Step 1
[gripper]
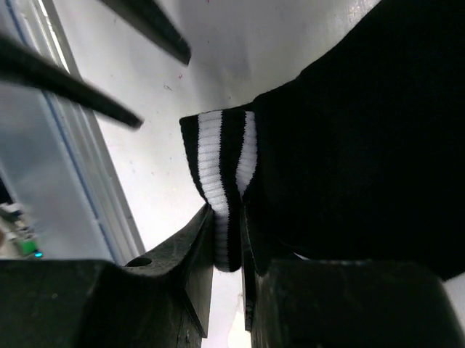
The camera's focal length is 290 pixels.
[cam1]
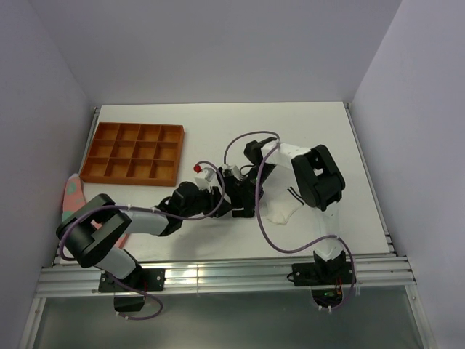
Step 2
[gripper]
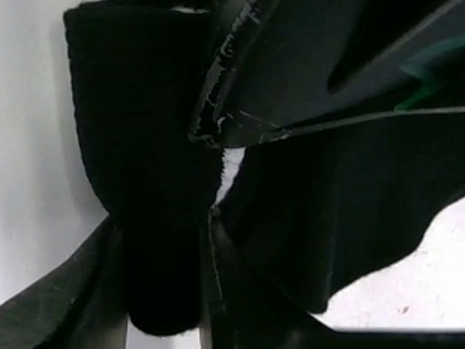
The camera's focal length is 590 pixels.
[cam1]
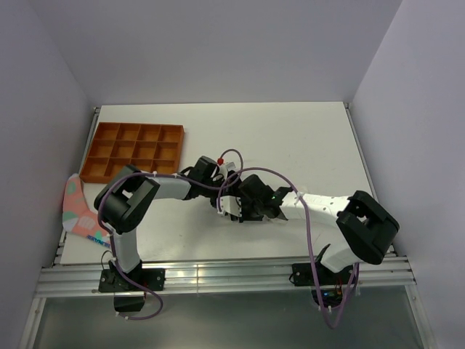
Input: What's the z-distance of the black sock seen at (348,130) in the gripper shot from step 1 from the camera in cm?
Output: Roughly 11 cm.
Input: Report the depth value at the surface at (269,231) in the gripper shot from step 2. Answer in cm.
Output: I'd say 16 cm.
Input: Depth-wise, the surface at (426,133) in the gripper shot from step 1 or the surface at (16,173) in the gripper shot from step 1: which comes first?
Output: The surface at (426,133) in the gripper shot from step 1 is nearer.
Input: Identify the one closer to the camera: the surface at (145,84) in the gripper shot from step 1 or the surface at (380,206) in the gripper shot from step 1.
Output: I'd say the surface at (380,206) in the gripper shot from step 1.
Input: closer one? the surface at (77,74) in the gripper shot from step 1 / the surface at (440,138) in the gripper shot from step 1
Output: the surface at (440,138) in the gripper shot from step 1
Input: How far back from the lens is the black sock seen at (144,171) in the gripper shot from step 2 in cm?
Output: It's roughly 13 cm from the lens.
